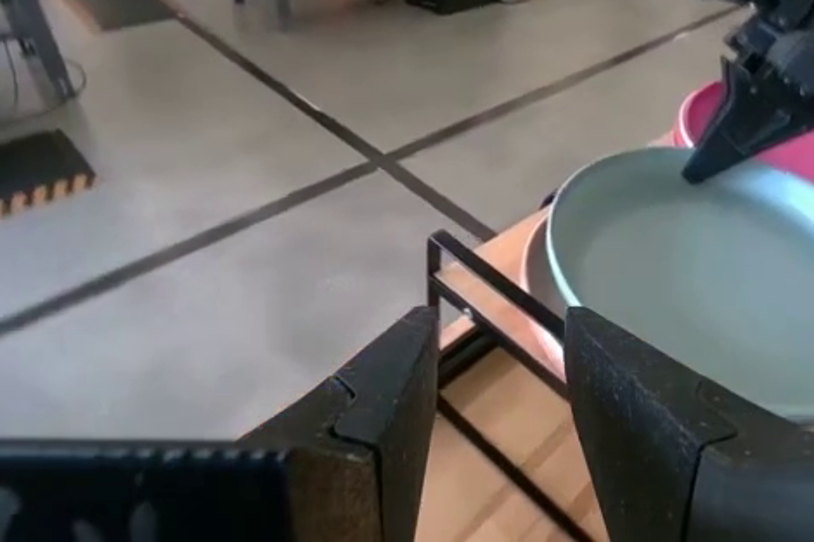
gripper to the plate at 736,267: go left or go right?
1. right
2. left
1
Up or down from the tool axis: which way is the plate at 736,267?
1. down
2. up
1
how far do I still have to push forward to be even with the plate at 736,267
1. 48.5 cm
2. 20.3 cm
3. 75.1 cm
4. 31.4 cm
2
